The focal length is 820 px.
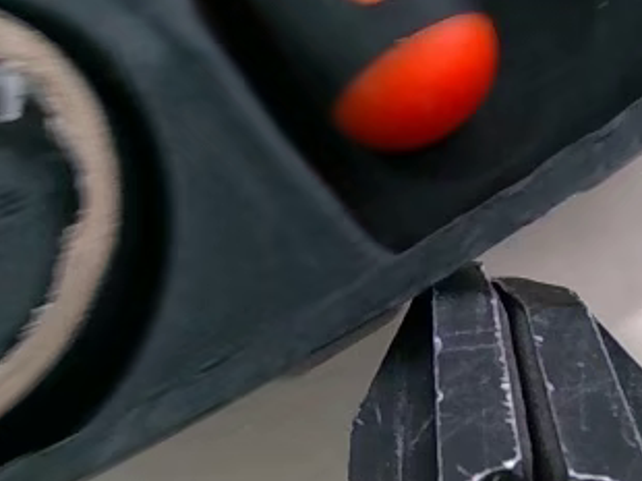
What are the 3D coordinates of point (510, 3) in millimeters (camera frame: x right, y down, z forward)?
(28, -34, 118)

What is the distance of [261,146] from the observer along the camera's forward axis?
0.332ft

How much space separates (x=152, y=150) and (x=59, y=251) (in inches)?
0.66

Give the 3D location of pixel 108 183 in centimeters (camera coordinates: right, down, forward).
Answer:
(-2.4, -0.7, 10.1)

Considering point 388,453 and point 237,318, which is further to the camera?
point 237,318

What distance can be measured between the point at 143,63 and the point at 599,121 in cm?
6.0

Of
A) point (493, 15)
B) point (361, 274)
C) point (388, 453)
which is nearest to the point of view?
point (388, 453)

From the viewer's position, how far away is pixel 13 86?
11.0 centimetres

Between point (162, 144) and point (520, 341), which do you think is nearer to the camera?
point (520, 341)

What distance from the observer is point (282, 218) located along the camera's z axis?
3.87 inches

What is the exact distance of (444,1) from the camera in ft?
0.343

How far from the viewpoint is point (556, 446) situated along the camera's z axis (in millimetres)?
65

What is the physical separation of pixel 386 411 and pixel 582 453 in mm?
19

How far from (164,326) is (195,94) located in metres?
0.029

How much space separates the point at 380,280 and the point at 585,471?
33 millimetres

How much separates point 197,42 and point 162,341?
37 millimetres

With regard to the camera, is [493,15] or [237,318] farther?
[493,15]

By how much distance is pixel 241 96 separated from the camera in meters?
0.104

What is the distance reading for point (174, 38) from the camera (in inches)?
4.19

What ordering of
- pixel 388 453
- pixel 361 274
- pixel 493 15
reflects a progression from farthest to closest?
1. pixel 493 15
2. pixel 361 274
3. pixel 388 453

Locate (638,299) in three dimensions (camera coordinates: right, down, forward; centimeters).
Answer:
(4.6, 0.8, 11.4)

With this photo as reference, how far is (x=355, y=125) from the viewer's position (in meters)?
0.107

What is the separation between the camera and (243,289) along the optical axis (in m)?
0.097
